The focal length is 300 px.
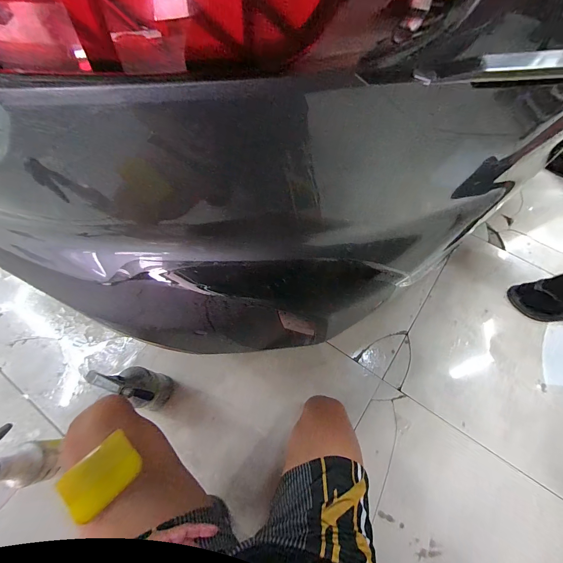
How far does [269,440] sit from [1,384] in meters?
0.779

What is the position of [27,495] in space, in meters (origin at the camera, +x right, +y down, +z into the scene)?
(-0.645, 0.543, 0.762)

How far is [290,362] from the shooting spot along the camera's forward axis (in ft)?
2.765

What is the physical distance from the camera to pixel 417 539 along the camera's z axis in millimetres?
690

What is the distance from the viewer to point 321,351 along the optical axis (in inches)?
33.68

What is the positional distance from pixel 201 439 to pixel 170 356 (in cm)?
23.6

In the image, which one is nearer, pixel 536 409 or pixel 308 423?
pixel 308 423

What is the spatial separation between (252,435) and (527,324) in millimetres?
868

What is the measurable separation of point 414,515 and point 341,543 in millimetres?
358

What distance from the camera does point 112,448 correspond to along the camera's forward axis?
448 mm

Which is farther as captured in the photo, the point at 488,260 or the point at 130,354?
the point at 488,260

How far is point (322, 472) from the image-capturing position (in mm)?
562

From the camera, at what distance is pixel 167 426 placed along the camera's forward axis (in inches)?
30.81

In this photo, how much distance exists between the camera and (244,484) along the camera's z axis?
2.397ft

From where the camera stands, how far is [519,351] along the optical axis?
34.65 inches

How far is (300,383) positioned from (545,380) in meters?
0.688

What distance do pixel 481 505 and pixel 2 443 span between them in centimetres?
119.8

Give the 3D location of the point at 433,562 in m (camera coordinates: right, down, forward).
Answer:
(0.337, 0.625, 0.668)

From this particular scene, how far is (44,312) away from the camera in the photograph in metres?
0.962

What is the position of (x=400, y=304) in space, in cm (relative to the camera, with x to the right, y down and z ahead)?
(36.6, 6.9, 92.5)

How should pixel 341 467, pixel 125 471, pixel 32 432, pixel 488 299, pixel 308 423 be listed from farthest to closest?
pixel 488 299
pixel 32 432
pixel 308 423
pixel 341 467
pixel 125 471

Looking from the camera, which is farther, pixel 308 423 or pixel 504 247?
pixel 504 247

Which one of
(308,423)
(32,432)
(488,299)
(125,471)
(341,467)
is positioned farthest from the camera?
(488,299)
